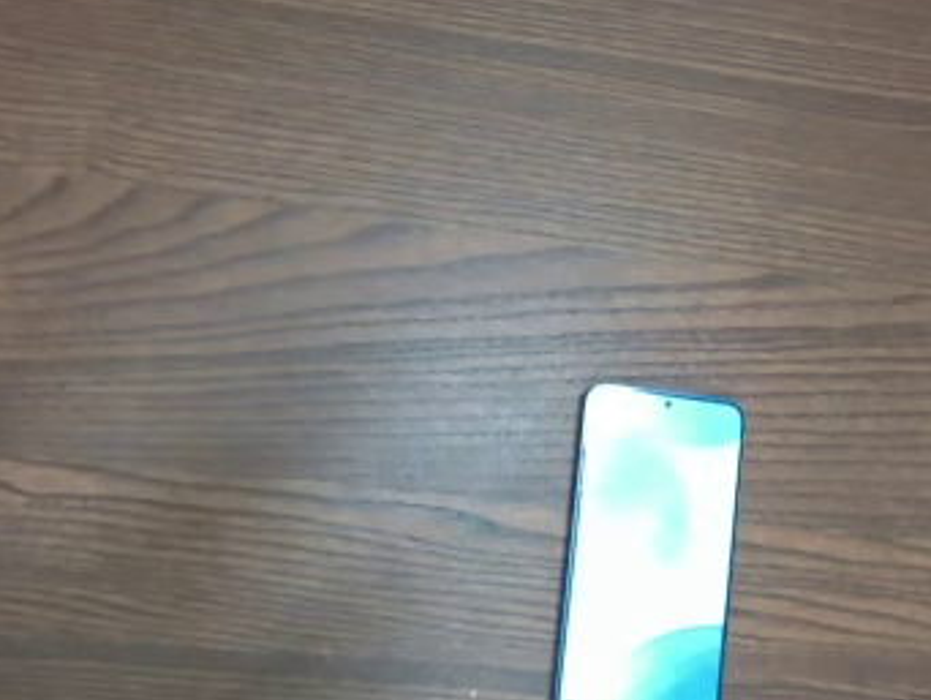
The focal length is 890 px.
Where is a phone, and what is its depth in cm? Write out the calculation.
Pixel: (660, 437)
Endpoints: (569, 561), (729, 577)
Size in pixels = √((729 − 569)² + (577 − 561)²) = 161 px
Physical size ≈ 7.4 cm
Distance from the camera = focal length × physical size / size in pixels = 890 × 7.4 / 161 = 40.9 cm
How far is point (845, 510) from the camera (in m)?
0.421
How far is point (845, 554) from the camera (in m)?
0.420
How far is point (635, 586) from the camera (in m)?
0.395
